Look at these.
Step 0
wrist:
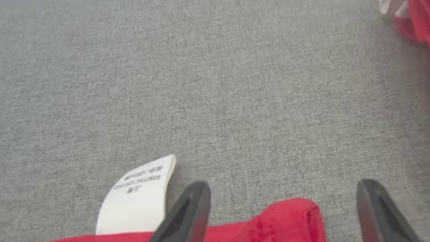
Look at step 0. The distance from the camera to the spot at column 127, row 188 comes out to 14.5 cm.
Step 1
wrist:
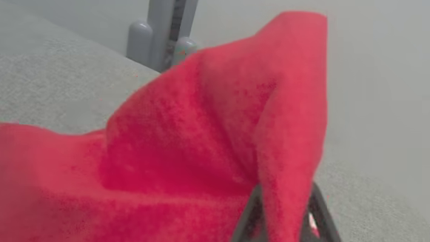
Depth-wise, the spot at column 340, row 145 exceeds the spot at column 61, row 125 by 37.4 cm.
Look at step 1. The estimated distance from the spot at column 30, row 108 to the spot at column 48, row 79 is 3.8 cm.
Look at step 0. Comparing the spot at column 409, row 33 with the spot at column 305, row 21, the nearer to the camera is the spot at column 409, row 33.
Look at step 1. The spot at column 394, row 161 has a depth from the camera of 63.8 cm.
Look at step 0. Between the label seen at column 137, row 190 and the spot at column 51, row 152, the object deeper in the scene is the spot at column 51, row 152.
